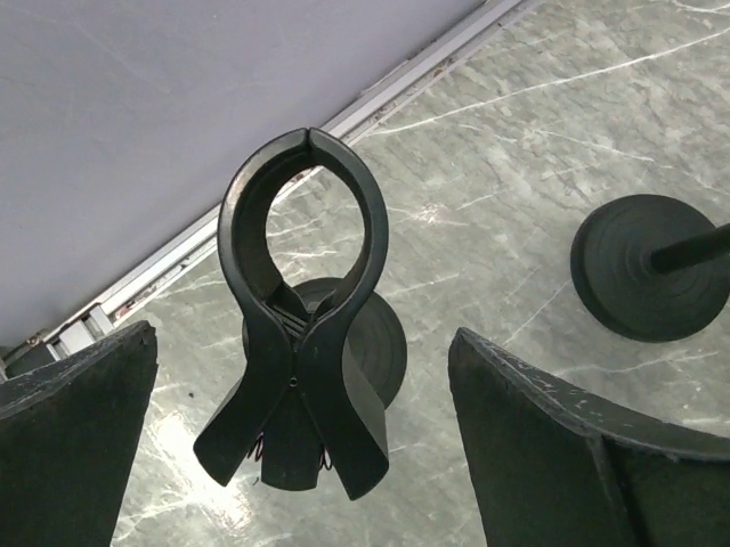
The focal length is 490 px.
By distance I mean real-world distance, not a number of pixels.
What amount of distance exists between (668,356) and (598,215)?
4.43 inches

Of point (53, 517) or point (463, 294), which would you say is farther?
point (463, 294)

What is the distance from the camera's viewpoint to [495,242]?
1.256 feet

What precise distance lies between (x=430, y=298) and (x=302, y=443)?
0.243 m

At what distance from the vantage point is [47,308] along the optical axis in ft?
1.162

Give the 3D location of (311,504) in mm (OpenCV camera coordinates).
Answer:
(-37, 160, 337)

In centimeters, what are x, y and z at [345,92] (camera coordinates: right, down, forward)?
(-1.8, -15.2, 41.6)

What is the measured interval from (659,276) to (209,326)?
327 millimetres

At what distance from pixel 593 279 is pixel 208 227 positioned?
29.5 centimetres

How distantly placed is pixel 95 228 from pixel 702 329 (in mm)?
431

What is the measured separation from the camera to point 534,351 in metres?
0.367

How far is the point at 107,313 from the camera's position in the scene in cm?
37.3

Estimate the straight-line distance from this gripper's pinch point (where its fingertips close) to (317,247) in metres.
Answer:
0.232

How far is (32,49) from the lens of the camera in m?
0.188

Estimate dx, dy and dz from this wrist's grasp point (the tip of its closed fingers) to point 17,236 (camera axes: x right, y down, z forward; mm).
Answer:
(-183, -40, 120)

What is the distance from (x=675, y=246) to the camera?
0.341 metres

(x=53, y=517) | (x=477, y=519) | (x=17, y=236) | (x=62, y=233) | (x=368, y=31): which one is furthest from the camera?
(x=368, y=31)

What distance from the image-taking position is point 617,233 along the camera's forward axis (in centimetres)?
37.2

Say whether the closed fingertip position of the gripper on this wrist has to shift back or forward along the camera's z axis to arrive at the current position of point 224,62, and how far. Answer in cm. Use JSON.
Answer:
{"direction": "forward", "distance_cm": 13.1}

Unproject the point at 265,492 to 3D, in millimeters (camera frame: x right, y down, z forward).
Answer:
(-70, 153, 337)

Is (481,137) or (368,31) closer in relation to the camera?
(368,31)

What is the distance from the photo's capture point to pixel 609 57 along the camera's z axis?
0.421 metres

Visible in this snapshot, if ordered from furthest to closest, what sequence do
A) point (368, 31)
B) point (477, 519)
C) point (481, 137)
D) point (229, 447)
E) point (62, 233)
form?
point (481, 137) → point (368, 31) → point (477, 519) → point (62, 233) → point (229, 447)

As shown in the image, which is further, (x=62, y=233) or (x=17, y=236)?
(x=62, y=233)

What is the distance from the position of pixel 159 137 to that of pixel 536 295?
0.284 meters

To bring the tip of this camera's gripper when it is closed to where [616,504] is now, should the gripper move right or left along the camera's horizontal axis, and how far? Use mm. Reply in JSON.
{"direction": "right", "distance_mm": 52}

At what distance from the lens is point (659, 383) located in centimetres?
36.6
